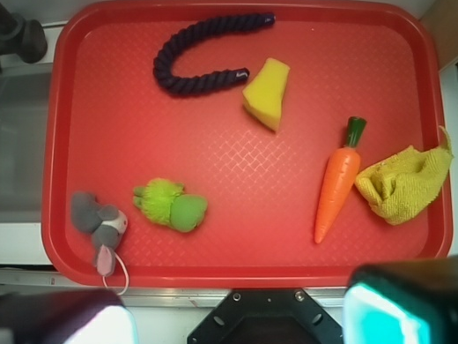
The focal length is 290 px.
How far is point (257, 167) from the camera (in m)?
0.298
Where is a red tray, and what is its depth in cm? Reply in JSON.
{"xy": [240, 267], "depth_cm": 28.8}
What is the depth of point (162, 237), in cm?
28.9
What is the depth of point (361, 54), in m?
0.313
